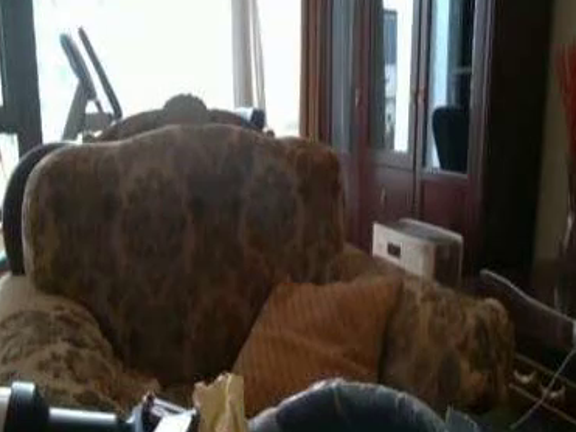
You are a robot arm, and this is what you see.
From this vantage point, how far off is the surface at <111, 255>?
4.6 feet
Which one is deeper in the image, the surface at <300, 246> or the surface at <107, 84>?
the surface at <107, 84>
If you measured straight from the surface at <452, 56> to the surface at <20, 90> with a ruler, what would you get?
8.2 feet
